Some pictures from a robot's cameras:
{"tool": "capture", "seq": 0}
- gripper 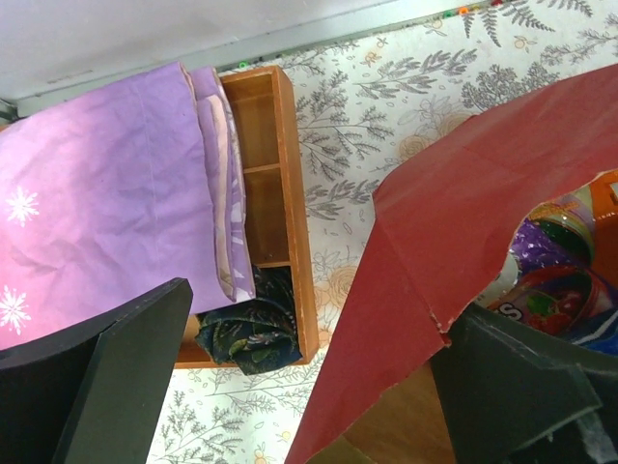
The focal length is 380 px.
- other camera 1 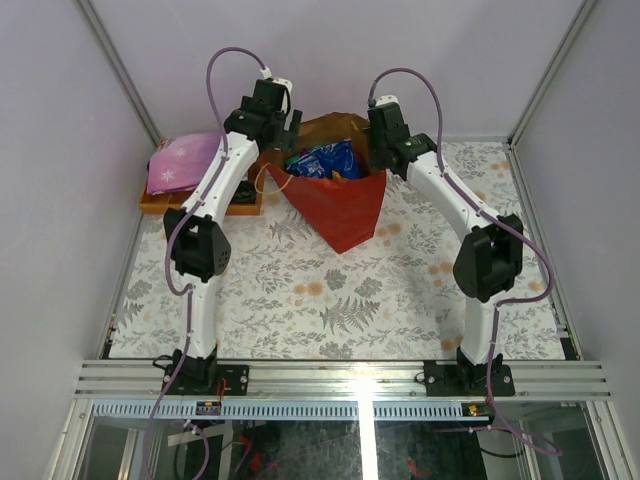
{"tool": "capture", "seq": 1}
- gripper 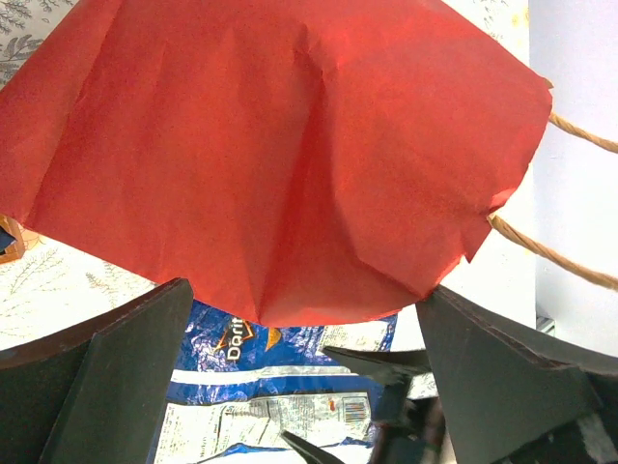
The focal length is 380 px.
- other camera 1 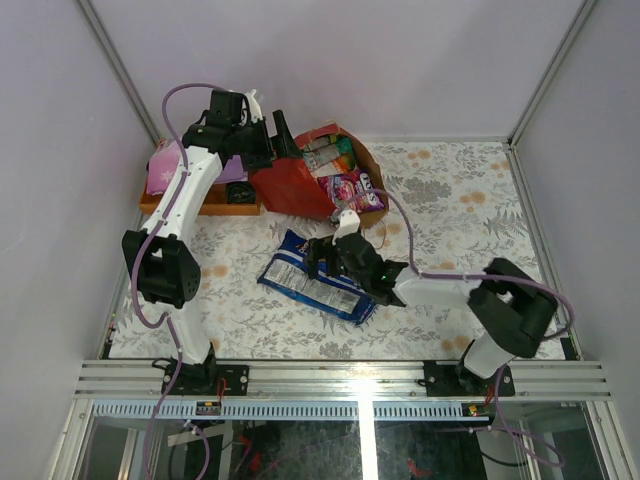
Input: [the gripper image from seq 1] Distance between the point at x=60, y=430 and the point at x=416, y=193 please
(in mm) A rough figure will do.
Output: 127
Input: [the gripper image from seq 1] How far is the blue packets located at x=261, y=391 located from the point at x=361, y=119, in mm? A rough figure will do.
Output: 330
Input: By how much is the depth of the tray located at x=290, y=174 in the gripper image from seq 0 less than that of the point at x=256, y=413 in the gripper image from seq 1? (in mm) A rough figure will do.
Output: 70
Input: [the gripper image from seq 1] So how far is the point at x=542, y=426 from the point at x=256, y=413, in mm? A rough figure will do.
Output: 372
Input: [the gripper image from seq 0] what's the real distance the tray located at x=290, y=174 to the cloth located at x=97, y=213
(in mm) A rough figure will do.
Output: 168
